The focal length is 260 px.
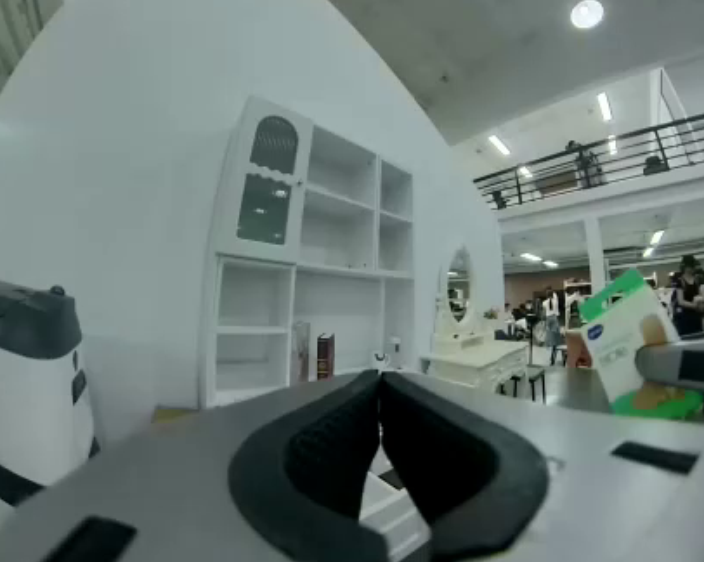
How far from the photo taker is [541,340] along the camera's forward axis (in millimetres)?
5045

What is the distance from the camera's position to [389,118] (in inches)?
68.75

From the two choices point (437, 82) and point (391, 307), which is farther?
point (437, 82)

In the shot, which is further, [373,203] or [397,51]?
[397,51]

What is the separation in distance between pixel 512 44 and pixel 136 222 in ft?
21.07

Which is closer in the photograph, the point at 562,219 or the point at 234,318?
the point at 234,318

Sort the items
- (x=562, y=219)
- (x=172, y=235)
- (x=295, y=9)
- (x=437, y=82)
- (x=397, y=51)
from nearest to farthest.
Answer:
1. (x=172, y=235)
2. (x=295, y=9)
3. (x=562, y=219)
4. (x=397, y=51)
5. (x=437, y=82)

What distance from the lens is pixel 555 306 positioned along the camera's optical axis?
215.72 inches

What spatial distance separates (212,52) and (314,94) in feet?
2.08

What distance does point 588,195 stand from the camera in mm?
3194

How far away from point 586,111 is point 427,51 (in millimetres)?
3867

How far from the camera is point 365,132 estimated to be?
159.0 centimetres

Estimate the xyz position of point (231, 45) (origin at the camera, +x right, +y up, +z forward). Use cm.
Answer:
(-69.8, 124.5, 103.7)

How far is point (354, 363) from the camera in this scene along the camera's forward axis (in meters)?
1.48

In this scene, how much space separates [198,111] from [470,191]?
245.3 centimetres

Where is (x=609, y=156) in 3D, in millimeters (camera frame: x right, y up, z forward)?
(4403, 1997, 2942)

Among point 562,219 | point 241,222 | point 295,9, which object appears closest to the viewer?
point 241,222

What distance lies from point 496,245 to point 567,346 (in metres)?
2.98

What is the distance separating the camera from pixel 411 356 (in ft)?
4.67

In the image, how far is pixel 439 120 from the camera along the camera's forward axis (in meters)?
5.29

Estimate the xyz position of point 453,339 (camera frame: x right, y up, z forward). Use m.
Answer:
(0.773, -0.464, 1.935)

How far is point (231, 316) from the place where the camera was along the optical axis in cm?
110.3

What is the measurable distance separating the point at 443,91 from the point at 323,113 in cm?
544.9
